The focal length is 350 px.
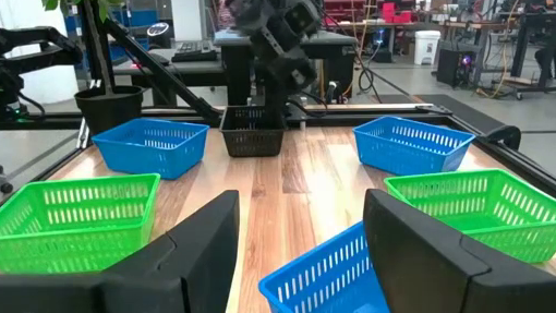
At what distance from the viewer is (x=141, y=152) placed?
1.788ft

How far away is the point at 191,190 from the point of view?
1.668 ft

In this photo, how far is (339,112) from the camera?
0.862 meters

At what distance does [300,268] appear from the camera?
282 millimetres

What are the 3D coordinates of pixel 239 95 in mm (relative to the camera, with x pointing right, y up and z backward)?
(-134, 211, -1202)

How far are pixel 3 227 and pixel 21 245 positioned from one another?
4.8cm

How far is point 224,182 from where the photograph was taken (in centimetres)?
52.6

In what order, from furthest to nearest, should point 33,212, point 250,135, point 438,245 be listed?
point 250,135 → point 33,212 → point 438,245

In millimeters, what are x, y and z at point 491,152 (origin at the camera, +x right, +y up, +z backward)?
(384, 8, -643)

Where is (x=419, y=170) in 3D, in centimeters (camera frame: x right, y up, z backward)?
(21.0, -2.1, -53.0)

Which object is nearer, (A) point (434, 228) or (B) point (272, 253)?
(A) point (434, 228)

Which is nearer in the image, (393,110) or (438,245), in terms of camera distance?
(438,245)

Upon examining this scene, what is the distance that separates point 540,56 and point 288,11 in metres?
3.953

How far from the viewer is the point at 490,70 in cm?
370.1

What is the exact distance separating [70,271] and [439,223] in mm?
376

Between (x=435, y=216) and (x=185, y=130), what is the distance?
42.0 cm

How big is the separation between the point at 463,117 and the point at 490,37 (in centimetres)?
347.9

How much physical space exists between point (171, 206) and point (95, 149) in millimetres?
309

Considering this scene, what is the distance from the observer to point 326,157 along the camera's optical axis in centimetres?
61.1

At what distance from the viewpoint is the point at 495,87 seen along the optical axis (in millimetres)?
3641

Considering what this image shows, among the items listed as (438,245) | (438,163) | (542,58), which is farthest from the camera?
(542,58)

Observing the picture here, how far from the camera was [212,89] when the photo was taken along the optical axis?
1236 millimetres
